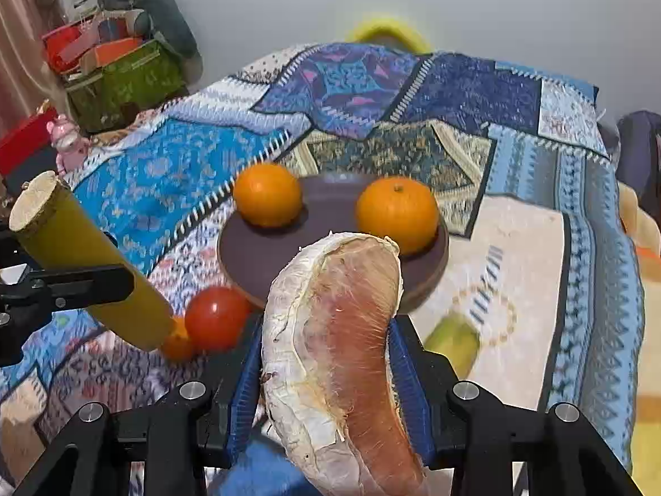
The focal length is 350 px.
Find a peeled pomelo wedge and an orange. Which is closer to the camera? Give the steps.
Peeled pomelo wedge: pixel (334, 412), depth ≈ 8.8 cm
Orange: pixel (399, 209), depth ≈ 25.5 cm
Comparison: 8.8 < 25.5
Closer: peeled pomelo wedge
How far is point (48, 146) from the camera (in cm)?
77.1
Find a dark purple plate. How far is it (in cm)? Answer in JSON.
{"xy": [252, 255], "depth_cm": 29.3}
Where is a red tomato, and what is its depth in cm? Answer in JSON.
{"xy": [215, 318], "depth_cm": 21.3}
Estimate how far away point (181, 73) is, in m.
1.488
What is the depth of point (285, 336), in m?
0.100
